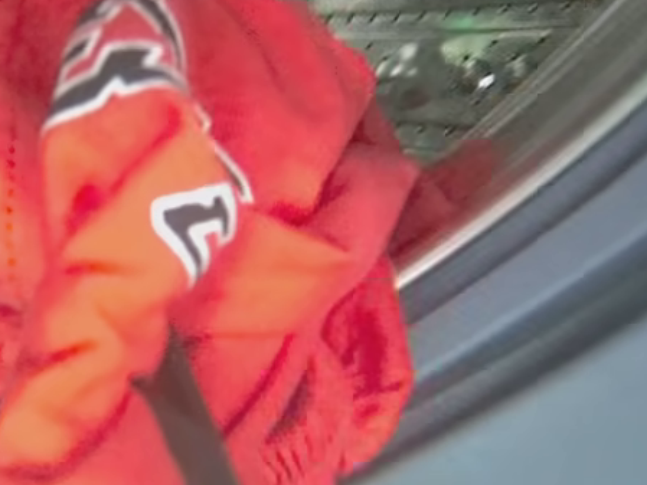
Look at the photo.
Query: Depth of the spot at [595, 89] from the viewer? I need it in mm.
Result: 175 mm.
Query: How far into the scene is the spot at [604, 100], counting from the camera? I need it in mm.
Result: Maybe 169 mm.
Query: Depth of the spot at [601, 148] from the viewer? I need it in mm.
Result: The spot at [601, 148] sits about 162 mm away.
Query: How far from the camera would you say the spot at [443, 272] is? I need it in mm.
Result: Depth: 171 mm.
Query: Camera-to-spot at [499, 442] range? I need it in mm.
Result: About 152 mm from the camera.
Query: what depth is the spot at [543, 481] at
I need it in mm.
Result: That's 146 mm.
Query: Tell me the distance between the spot at [543, 481] and the spot at [601, 148]. I need it in mm.
Result: That's roughly 66 mm.
